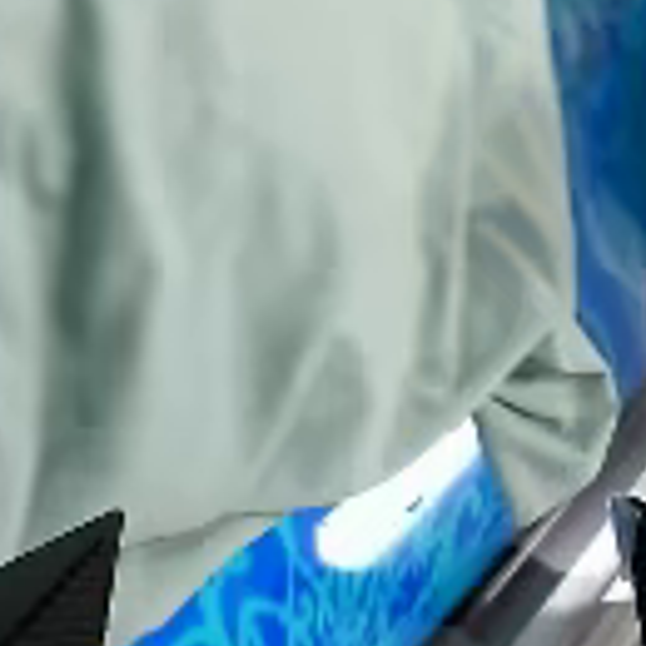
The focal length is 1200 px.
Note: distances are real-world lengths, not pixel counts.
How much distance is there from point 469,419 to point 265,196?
7.96 inches

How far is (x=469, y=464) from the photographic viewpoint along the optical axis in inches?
23.22

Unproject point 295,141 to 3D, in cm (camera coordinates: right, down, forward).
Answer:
(-1.0, -6.8, 45.0)

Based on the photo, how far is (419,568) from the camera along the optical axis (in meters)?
0.559

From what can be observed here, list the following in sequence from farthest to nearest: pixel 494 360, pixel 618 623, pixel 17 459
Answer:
pixel 618 623 → pixel 494 360 → pixel 17 459

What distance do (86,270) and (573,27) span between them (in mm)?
376

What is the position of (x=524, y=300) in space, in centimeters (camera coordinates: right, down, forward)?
(9.1, -1.0, 53.7)

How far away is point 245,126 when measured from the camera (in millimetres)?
429

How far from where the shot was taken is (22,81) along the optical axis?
0.361 m

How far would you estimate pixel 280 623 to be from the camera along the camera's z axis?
1.564ft

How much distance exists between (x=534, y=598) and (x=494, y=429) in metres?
0.129

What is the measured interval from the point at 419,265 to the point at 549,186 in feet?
0.463

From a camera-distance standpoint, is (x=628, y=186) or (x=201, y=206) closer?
(x=201, y=206)

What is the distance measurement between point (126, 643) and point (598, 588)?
39.2 cm

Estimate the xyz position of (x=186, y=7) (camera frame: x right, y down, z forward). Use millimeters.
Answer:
(-46, -107, 411)

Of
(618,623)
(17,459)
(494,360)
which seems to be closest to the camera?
(17,459)

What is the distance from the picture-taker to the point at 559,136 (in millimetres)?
632

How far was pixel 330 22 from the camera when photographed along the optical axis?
470mm

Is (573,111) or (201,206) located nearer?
(201,206)

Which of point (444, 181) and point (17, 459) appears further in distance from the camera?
point (444, 181)

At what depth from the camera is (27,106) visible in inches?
14.27

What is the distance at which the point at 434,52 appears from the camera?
0.531 meters

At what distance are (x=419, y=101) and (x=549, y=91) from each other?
0.132 meters
